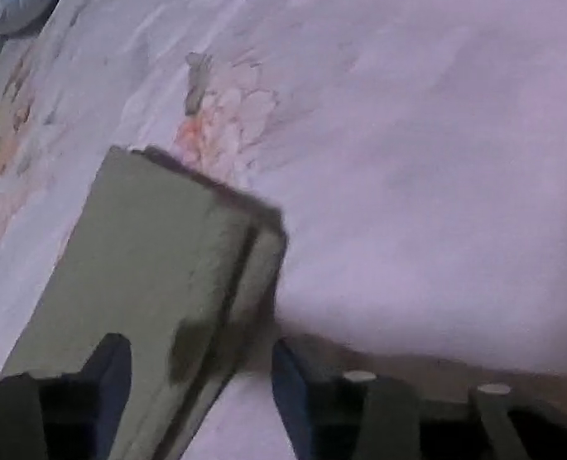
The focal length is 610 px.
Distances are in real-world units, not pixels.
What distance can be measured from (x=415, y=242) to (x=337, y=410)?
5.4 centimetres

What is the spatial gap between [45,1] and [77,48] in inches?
13.78

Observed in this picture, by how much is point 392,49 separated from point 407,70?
1.2 cm

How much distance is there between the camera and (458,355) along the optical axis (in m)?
0.116

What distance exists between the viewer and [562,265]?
0.106 m

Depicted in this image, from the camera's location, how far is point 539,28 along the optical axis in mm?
130

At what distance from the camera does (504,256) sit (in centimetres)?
11.7

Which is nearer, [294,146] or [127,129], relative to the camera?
[294,146]

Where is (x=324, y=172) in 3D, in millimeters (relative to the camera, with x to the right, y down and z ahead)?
(12, -16, 172)

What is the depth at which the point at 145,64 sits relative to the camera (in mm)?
330

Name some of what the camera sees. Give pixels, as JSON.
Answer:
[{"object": "pants", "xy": [165, 256]}]

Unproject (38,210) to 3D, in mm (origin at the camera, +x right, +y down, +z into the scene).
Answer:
(-165, -13, 395)

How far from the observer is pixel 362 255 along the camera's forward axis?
14.8cm

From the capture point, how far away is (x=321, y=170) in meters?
0.173

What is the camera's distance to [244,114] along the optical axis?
0.726ft

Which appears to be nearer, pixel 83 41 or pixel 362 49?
pixel 362 49

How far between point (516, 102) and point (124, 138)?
224 millimetres

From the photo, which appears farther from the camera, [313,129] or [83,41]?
[83,41]
